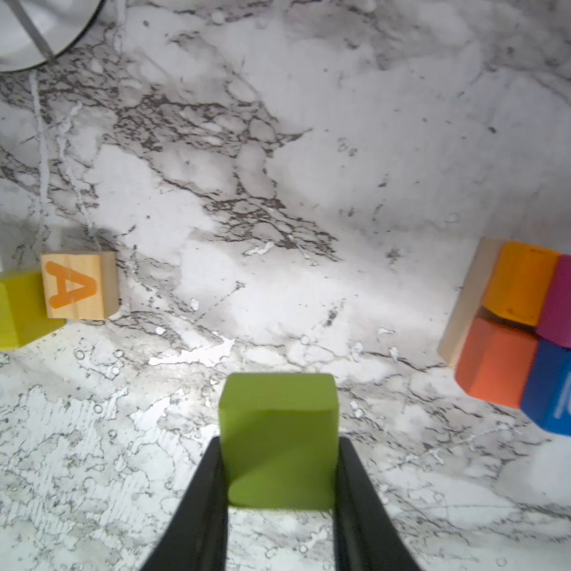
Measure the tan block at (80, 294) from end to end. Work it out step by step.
Actual size ≈ 3.0 cm
Endpoints: (79, 253), (81, 319)
Apparent size = √((81 - 79)² + (319 - 253)²) = 66 px
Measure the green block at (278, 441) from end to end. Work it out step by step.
Actual size ≈ 3.0 cm
Endpoints: (220, 440), (337, 442)
Apparent size = √((337 - 220)² + (442 - 440)²) = 117 px
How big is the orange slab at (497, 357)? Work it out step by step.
Actual size ≈ 3.0 cm
Endpoints: (483, 399), (508, 327)
Apparent size = √((508 - 483)² + (399 - 327)²) = 76 px
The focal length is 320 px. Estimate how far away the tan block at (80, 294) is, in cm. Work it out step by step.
Distance from the camera = focal length · actual size / apparent size = 320 · 3.0 / 66 = 14.5 cm
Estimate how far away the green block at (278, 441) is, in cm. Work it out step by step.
Distance from the camera = focal length · actual size / apparent size = 320 · 3.0 / 117 = 8.2 cm
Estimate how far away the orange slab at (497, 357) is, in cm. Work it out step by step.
Distance from the camera = focal length · actual size / apparent size = 320 · 3.0 / 76 = 12.6 cm
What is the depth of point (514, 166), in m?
0.144
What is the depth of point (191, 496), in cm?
7.0
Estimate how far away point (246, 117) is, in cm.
14.8
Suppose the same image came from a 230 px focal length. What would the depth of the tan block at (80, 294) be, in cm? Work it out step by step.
Distance from the camera = focal length · actual size / apparent size = 230 · 3.0 / 66 = 10.5 cm
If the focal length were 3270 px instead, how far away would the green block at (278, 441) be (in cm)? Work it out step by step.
Distance from the camera = focal length · actual size / apparent size = 3270 · 3.0 / 117 = 83.8 cm
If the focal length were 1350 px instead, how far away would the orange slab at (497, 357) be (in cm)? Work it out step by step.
Distance from the camera = focal length · actual size / apparent size = 1350 · 3.0 / 76 = 53.3 cm
